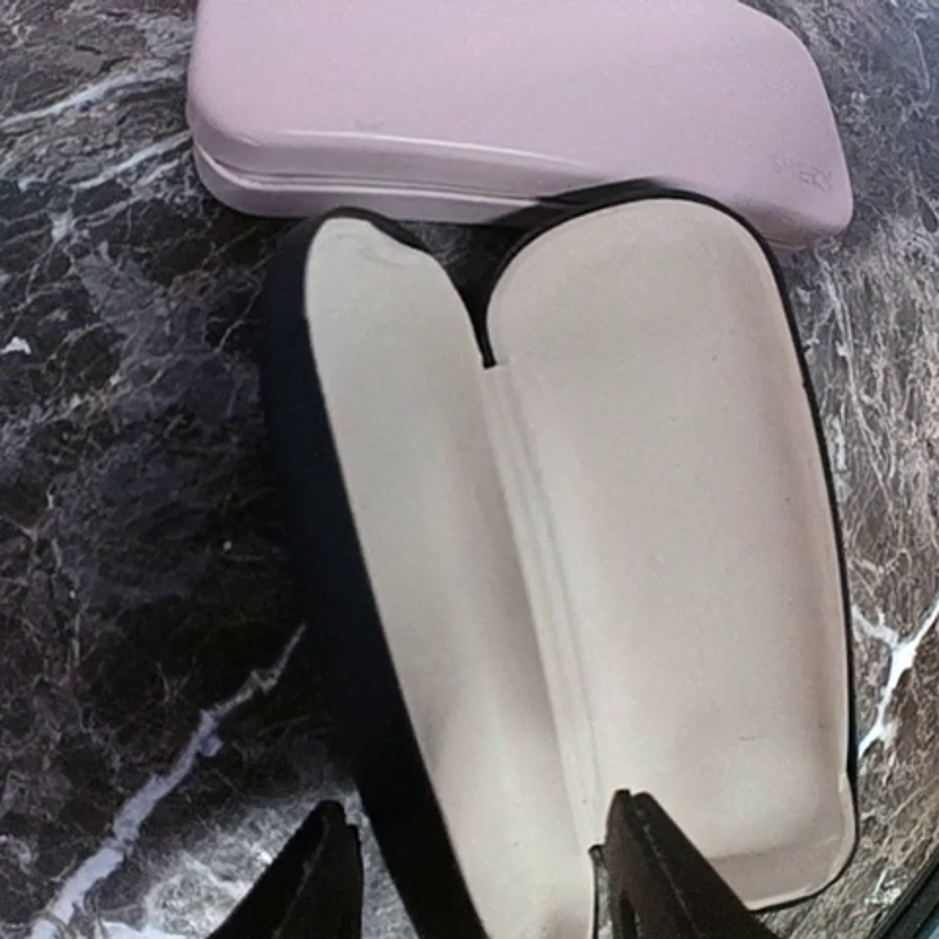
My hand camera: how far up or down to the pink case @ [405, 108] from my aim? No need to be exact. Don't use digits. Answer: up one hundred two millimetres
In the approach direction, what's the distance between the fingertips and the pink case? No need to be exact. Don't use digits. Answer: fifty-nine millimetres
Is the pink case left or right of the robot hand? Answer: left
